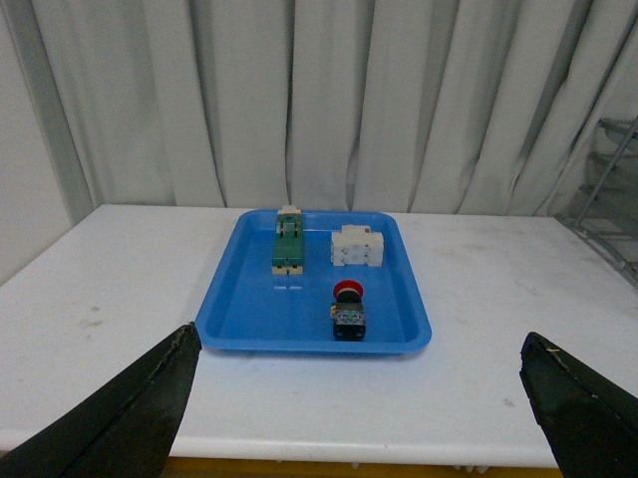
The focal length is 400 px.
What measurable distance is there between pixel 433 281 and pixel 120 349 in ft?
1.37

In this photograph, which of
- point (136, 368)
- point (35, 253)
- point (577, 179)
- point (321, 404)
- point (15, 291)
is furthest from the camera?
point (577, 179)

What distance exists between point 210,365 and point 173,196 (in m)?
0.42

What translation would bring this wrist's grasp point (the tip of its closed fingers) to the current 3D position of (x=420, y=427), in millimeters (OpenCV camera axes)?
(86, 151, 270)

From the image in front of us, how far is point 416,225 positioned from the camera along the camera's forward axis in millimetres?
721

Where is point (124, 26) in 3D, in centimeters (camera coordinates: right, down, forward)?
(-28.8, -32.3, 58.2)

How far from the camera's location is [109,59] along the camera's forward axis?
1.994 feet

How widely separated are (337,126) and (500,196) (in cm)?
32.8

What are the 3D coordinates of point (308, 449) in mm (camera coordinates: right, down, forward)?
(-9, 184, 355)

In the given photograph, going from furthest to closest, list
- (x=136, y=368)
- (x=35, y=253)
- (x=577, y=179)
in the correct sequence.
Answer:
(x=577, y=179) → (x=35, y=253) → (x=136, y=368)

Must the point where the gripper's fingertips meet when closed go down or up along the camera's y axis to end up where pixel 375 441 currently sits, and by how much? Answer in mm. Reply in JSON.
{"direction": "down", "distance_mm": 158}

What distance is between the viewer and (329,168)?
0.70 meters

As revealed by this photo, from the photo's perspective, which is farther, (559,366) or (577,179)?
(577,179)

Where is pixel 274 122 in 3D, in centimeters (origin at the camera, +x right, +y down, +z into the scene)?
(-7.3, -20.1, 65.4)

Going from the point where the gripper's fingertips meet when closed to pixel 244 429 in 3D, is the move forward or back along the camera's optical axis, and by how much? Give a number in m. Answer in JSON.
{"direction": "forward", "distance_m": 0.266}

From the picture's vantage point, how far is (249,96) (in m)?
0.63

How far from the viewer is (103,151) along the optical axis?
699 millimetres

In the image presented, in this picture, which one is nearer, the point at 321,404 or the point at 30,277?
the point at 321,404

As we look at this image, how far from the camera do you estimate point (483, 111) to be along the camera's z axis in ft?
2.14

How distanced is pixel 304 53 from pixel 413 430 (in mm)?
518

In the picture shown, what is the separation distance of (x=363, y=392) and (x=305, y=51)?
18.76 inches

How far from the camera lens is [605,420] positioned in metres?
0.07

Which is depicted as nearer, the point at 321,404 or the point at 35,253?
the point at 321,404

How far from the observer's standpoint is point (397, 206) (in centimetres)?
74.6

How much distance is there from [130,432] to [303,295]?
0.47 meters

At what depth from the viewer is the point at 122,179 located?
0.73 meters

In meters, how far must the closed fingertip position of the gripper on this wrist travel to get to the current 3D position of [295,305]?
0.42
